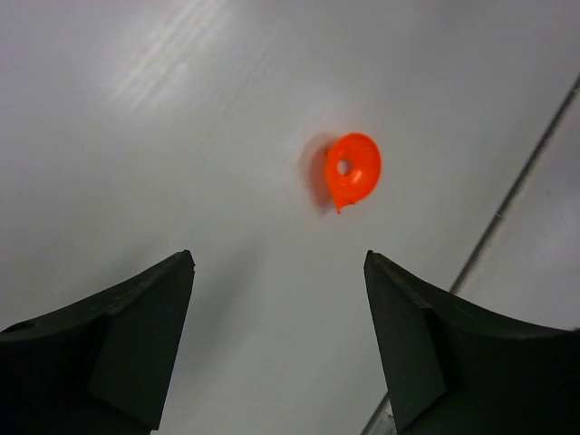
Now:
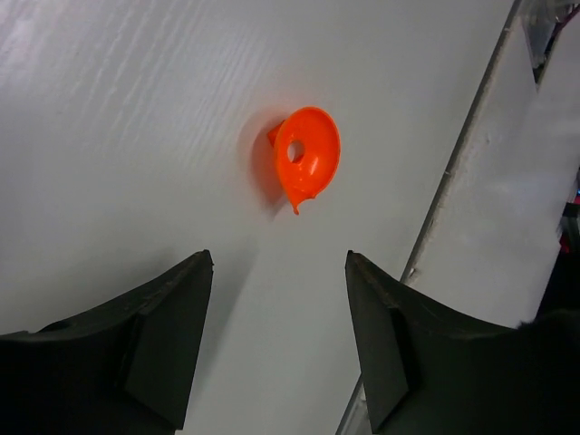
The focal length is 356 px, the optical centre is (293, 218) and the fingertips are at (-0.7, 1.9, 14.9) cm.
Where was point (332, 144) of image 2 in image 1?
[374, 164]
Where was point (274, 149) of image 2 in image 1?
[326, 161]
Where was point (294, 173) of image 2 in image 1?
[340, 182]
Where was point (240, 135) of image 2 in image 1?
[305, 147]
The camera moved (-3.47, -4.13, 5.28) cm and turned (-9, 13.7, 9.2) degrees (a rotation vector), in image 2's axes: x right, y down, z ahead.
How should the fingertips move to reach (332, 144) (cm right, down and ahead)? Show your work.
Same point in image 1: (374, 164)
Lens distortion: small
With the camera's turn undone = (374, 164) rotated by (9, -13.7, -9.2) degrees = (275, 101)
Disparity in x = 275 - 332 = -57 px
Pixels from centre = 275 - 293 = -18 px
Depth = (focal length * move right - pixels from centre * move ahead) / disparity = (356 * (-3.47) - (-18) * 5.28) / (-57) = (-1235.32 - (-95.04)) / (-57) = -1140.28 / (-57) = 20.0 cm
Right of the camera = (x - centre x) * depth / focal length = (332 - 293) * 20.0 / 356 = 2.2 cm
Down from the camera = (y - centre y) * depth / focal length = (144 - 218) * 20.0 / 356 = -4.2 cm
From the fingertips = (right, down, depth) - fingertips = (2.2, -4.2, 20.0) - (-0.7, 1.9, 14.9) = (2.9, -6.1, 5.1) cm
Would the fingertips close on that exact spot? no
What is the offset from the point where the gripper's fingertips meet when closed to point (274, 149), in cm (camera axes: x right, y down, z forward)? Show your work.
Same point in image 1: (326, 161)
Lens distortion: small
With the camera's turn undone = (326, 161) rotated by (9, -13.7, -9.2) degrees = (225, 103)
Disparity in x = 225 - 274 = -49 px
Pixels from centre = 225 - 293 = -68 px
Depth = (focal length * move right - pixels from centre * move ahead) / disparity = (356 * (-3.47) - (-68) * 5.28) / (-49) = (-1235.32 - (-359.04)) / (-49) = -876.28 / (-49) = 17.9 cm
Right of the camera = (x - centre x) * depth / focal length = (274 - 293) * 17.9 / 356 = -1.0 cm
Down from the camera = (y - centre y) * depth / focal length = (149 - 218) * 17.9 / 356 = -3.5 cm
From the fingertips = (right, down, depth) - fingertips = (-1.0, -3.5, 17.9) - (-0.7, 1.9, 14.9) = (-0.3, -5.4, 3.0) cm
Would the fingertips close on that exact spot? no
